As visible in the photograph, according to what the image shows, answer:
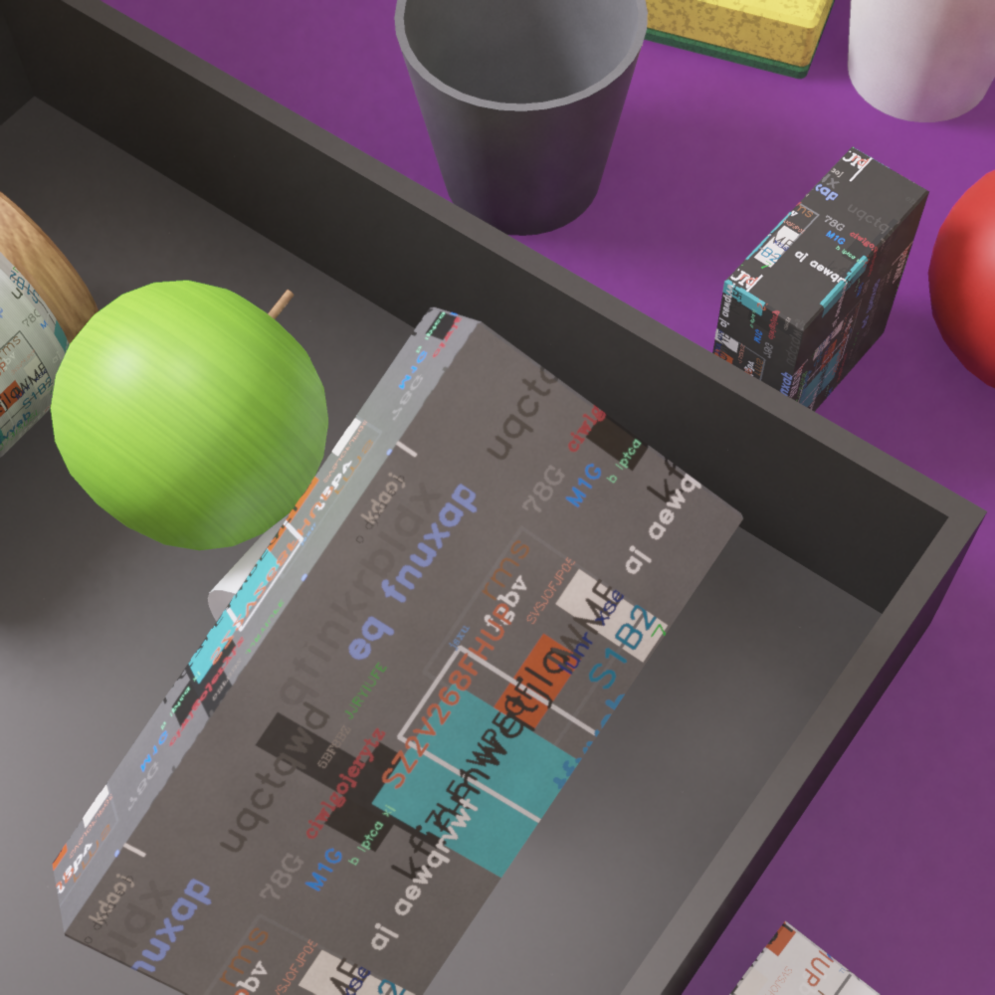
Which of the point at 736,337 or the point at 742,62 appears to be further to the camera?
the point at 742,62

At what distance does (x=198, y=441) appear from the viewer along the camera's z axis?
1.411 ft

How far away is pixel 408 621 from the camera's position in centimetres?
37.8

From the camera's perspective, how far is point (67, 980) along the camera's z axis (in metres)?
0.470

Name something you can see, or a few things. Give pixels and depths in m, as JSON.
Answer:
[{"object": "cup", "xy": [521, 63], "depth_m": 0.608}]

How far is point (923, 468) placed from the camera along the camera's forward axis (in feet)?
1.806

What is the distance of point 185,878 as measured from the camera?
0.373 metres

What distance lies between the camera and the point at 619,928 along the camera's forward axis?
474mm

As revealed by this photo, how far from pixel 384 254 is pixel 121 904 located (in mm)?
257

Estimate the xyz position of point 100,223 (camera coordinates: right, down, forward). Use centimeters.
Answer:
(-14.7, -10.2, 60.5)

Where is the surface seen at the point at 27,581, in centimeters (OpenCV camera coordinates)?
(-15.4, 2.7, 53.3)

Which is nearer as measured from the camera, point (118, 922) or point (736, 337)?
point (118, 922)

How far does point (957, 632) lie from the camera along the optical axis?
1.709ft

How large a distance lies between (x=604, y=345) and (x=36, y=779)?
8.66 inches

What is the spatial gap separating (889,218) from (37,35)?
313 mm

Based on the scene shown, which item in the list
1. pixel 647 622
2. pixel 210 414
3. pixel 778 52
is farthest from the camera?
pixel 778 52

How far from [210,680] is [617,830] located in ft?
0.521

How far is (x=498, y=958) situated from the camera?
1.545 ft
